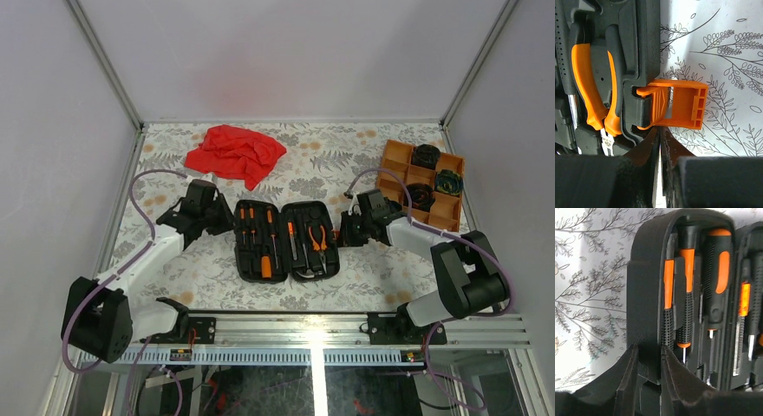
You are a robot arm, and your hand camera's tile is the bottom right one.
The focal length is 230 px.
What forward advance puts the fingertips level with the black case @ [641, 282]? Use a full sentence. In the pointing direction, the distance still to close between the jaws and the black case @ [641, 282] is 3.2 cm.
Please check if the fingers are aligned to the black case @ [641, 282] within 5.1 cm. Yes.
